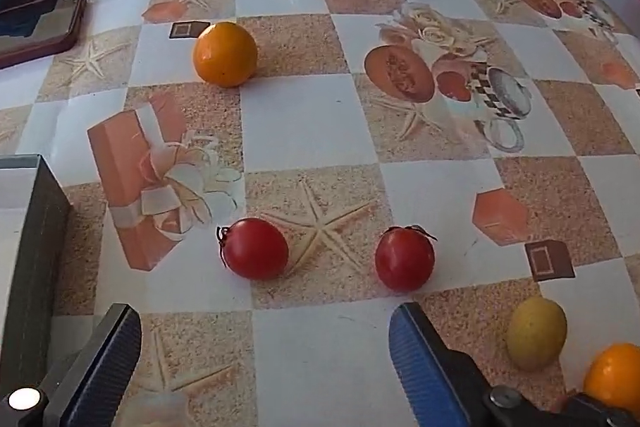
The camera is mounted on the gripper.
So which is further, the big orange located at (225, 56) or the phone?
Options: the big orange | the phone
the phone
2 cm wide hole, the big orange located at (225, 56) pass or not
Options: Yes | No
No
What is the Euclidean distance between the big orange located at (225, 56) and the phone located at (41, 28)?
Options: 23.7 cm | 15.9 cm
15.9 cm
